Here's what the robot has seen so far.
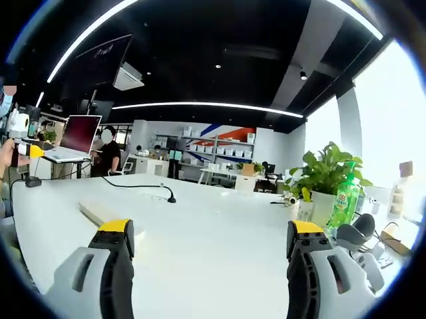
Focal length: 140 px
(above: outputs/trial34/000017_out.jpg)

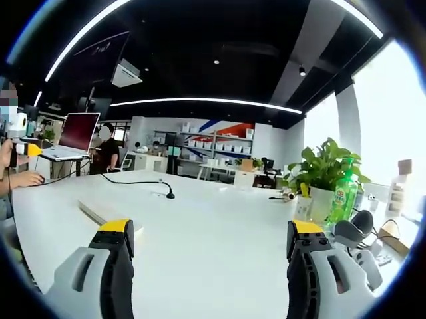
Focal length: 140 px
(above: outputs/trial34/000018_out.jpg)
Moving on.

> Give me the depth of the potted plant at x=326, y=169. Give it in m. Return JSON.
{"value_m": 0.44}
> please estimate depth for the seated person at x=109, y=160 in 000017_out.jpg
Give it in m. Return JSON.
{"value_m": 1.73}
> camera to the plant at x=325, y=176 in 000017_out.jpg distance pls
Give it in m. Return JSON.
{"value_m": 0.44}
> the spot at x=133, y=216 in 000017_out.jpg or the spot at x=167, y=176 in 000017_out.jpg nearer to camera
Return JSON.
{"value": "spot at x=133, y=216 in 000017_out.jpg"}
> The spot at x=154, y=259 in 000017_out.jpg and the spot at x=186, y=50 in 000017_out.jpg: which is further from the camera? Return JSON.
{"value": "spot at x=186, y=50 in 000017_out.jpg"}
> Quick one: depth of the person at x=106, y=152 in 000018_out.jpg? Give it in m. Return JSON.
{"value_m": 1.71}
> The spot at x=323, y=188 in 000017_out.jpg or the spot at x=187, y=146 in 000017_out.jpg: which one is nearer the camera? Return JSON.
{"value": "spot at x=323, y=188 in 000017_out.jpg"}
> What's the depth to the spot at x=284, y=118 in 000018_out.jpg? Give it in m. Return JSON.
{"value_m": 4.67}
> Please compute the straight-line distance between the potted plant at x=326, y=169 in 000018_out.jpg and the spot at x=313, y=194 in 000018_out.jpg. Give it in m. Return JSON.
{"value_m": 0.12}
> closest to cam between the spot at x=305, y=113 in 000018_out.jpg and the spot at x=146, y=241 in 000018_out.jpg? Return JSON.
{"value": "spot at x=146, y=241 in 000018_out.jpg"}
